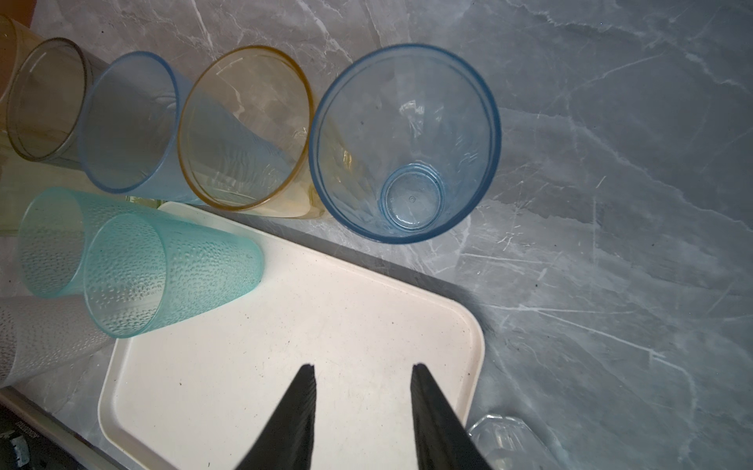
As a diptych made by cutting this image in two, which panel shows the tall blue tumbler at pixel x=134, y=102, left or right? left
Turning the photo 90 degrees so its left edge becomes the bottom, would the tall blue tumbler be above or below the gripper? below
